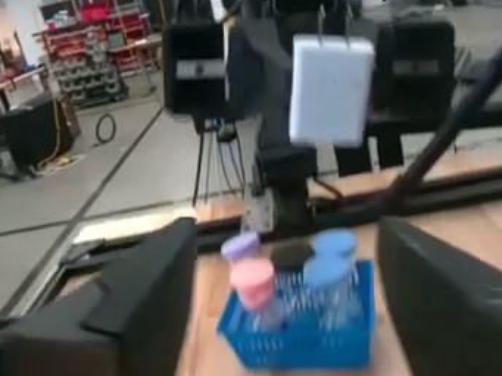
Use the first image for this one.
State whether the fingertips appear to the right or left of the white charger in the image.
Left
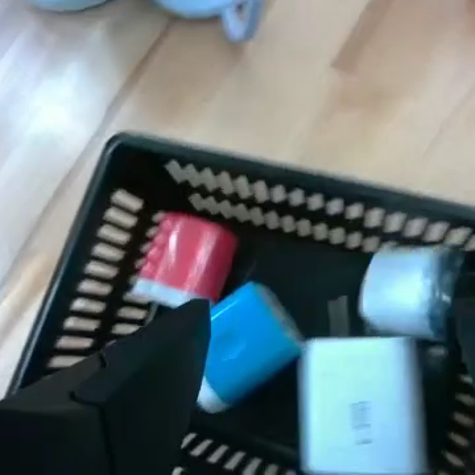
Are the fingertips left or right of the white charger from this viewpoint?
Left
